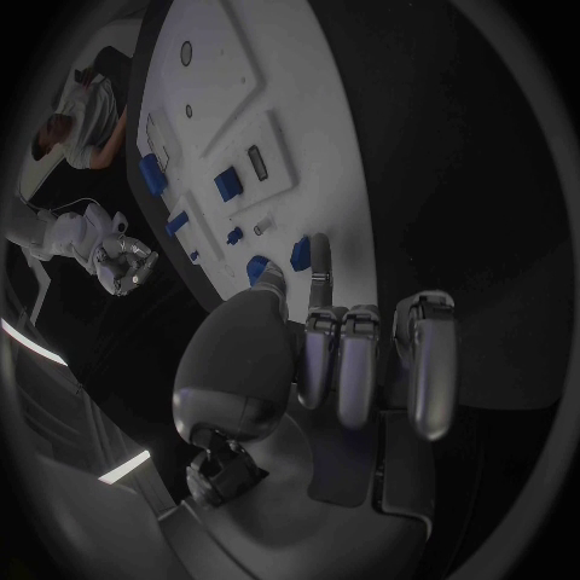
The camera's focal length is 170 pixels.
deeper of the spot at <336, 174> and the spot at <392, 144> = the spot at <336, 174>
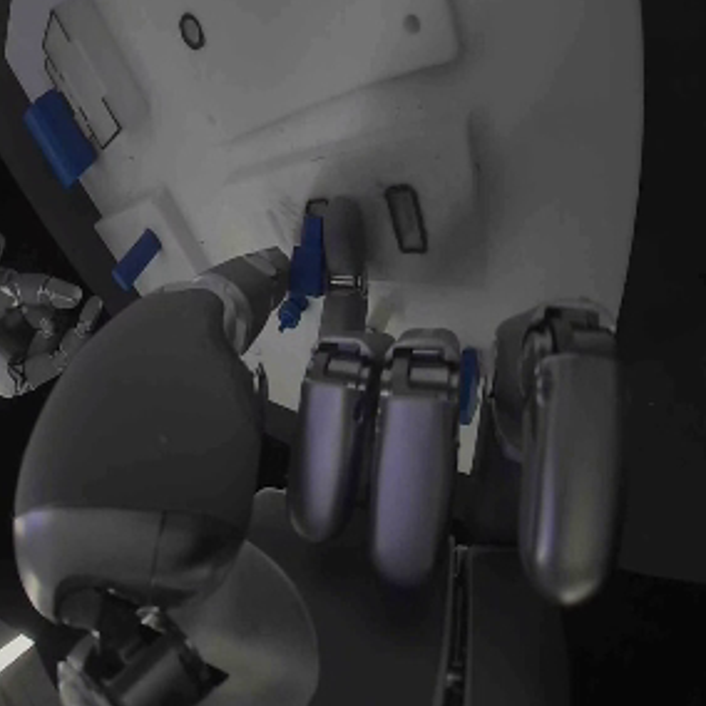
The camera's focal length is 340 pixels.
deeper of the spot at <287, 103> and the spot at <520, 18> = the spot at <287, 103>
